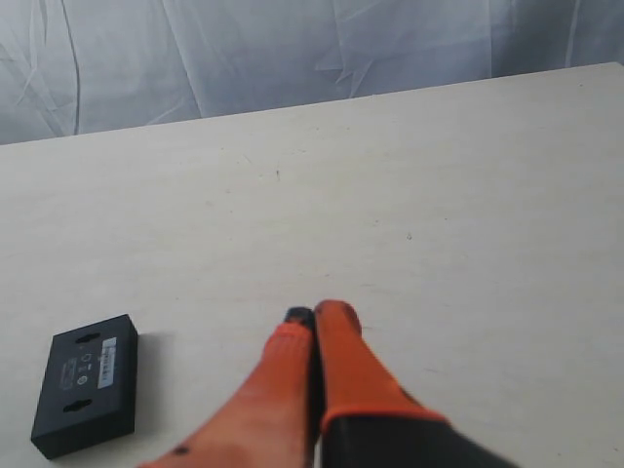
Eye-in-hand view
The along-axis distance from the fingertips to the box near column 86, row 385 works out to 15 centimetres.
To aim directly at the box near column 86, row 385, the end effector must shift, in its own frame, down.
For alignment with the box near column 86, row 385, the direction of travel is left.
